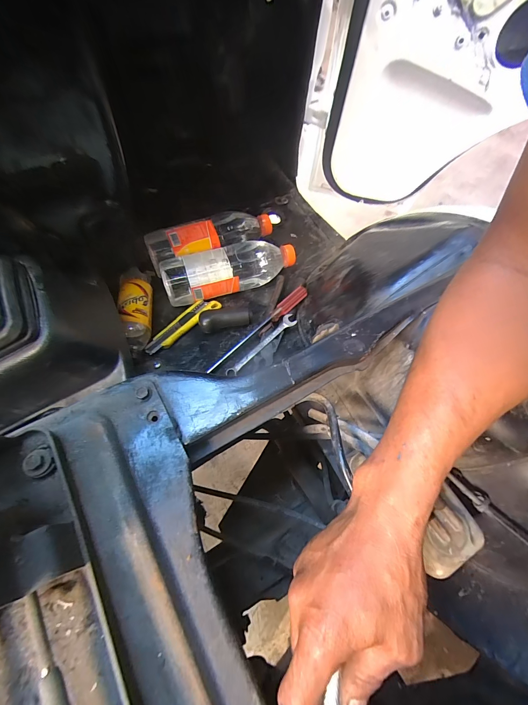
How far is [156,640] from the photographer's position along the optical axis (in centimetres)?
18.9

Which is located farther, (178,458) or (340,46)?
(340,46)

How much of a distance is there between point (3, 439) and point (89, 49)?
535mm

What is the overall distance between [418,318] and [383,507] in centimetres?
19.6

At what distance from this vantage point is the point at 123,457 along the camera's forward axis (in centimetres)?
23.9

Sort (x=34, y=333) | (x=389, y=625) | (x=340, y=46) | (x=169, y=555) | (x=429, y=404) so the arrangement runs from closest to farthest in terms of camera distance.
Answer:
(x=389, y=625), (x=169, y=555), (x=429, y=404), (x=34, y=333), (x=340, y=46)

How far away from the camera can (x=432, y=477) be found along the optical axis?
8.55 inches

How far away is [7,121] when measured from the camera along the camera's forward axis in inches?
15.22

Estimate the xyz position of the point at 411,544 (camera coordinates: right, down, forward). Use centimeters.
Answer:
(9.9, 12.8, 20.4)

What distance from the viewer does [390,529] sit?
209 mm

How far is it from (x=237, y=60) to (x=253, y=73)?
62 mm

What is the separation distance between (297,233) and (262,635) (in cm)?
102.6

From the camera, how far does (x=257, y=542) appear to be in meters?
0.500

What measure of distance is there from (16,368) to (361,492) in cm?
34.7

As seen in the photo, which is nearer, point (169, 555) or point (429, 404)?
point (169, 555)

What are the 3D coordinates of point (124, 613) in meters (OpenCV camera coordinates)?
(-0.088, 0.164, 0.193)

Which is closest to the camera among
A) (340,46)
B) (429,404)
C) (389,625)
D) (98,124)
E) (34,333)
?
(389,625)

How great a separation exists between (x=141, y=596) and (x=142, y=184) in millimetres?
706

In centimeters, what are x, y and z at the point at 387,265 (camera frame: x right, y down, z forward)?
(16.8, -11.8, 41.3)

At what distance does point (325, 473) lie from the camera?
19.68 inches

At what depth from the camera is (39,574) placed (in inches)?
6.36

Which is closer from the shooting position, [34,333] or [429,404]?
[429,404]

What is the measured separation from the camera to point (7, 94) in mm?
371
